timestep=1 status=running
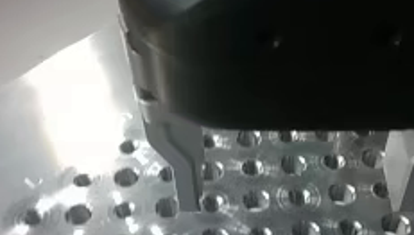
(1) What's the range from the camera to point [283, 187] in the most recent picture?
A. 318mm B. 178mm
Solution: B
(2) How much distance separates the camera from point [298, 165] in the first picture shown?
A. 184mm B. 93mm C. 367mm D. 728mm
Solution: A
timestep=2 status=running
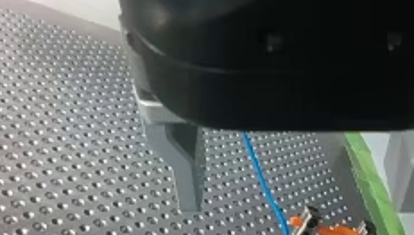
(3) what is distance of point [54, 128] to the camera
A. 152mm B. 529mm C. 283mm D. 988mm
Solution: B
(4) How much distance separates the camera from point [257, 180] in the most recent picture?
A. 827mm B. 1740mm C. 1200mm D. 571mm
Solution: D
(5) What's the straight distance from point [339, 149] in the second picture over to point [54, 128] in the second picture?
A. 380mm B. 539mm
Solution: A
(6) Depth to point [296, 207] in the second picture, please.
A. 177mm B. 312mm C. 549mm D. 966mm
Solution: C
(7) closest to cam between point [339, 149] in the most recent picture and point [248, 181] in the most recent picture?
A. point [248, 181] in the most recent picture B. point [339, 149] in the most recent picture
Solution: A
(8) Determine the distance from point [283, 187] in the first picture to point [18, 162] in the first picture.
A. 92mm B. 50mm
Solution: A
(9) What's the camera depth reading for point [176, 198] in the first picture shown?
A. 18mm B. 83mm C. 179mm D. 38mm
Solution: C
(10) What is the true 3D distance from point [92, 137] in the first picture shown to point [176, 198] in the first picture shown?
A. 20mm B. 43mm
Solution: B
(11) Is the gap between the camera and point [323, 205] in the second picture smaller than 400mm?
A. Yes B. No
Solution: B
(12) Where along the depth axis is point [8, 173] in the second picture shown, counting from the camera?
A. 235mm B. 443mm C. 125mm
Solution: B
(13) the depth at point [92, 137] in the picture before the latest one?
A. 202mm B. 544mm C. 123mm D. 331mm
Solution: A
